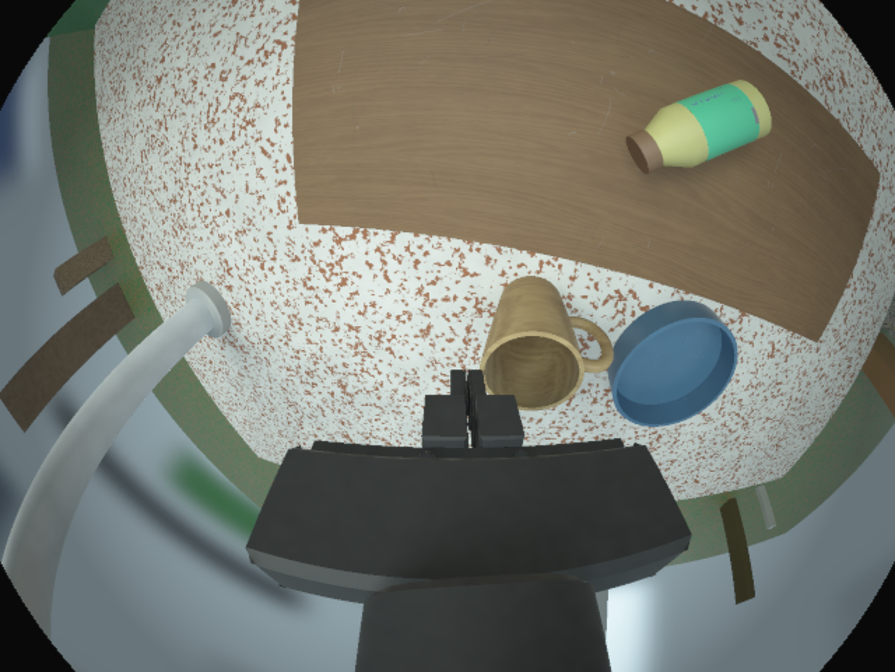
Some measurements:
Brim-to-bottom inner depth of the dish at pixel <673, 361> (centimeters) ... 3.0 cm
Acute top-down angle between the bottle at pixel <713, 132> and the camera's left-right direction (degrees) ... 36°
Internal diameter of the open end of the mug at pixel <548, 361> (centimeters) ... 6.4 cm
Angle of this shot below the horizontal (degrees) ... 52°
